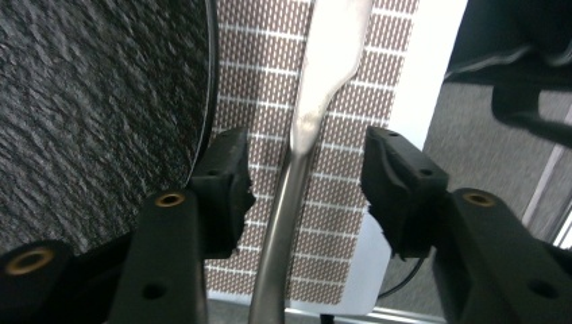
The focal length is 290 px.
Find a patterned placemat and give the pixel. [377, 95]
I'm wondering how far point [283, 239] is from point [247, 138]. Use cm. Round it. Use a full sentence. The distance separating point [247, 138] and point [283, 239] is roughly 4 centimeters.
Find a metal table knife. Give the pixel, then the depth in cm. [304, 135], 11 centimeters
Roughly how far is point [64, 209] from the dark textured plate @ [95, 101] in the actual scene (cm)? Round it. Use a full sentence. The distance from point [64, 209] to the dark textured plate @ [95, 101] is 5 centimeters.
